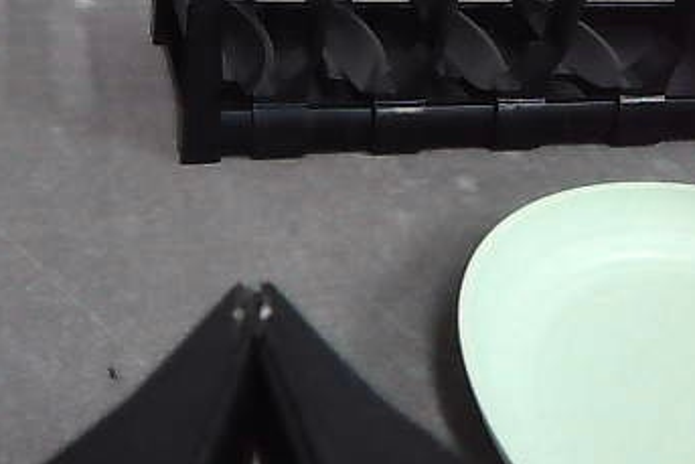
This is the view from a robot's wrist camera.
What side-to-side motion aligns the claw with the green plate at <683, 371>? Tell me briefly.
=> 0.137 meters to the right or so.
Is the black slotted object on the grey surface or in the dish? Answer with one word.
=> Surface
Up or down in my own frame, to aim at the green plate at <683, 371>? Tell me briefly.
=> Should be down.
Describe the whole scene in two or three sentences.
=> A pale green dish sits on a grey surface at the right, partly cut off by the edge of the photo. Behind it is a black rack-like object with a row of curved dividers. The two dark fingers of a gripper reach in from the bottom with their tips close together.
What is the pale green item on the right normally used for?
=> Holding or serving food
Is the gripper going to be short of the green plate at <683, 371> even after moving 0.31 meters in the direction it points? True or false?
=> False
